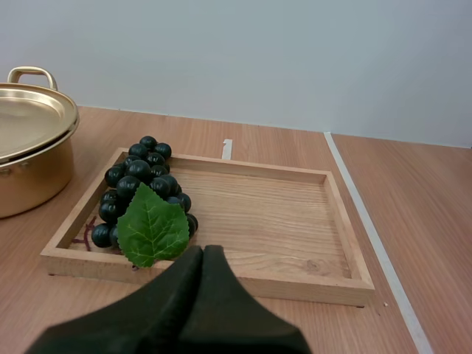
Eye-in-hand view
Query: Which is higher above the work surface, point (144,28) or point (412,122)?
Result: point (144,28)
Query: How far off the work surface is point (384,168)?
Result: about 0 mm
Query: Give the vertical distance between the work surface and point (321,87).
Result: about 74 mm
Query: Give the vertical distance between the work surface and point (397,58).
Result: about 129 mm
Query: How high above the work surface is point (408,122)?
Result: about 34 mm
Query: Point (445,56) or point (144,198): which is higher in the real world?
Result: point (445,56)
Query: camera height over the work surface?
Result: about 215 mm
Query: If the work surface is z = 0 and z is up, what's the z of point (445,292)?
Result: about 0 mm
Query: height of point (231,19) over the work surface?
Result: about 153 mm
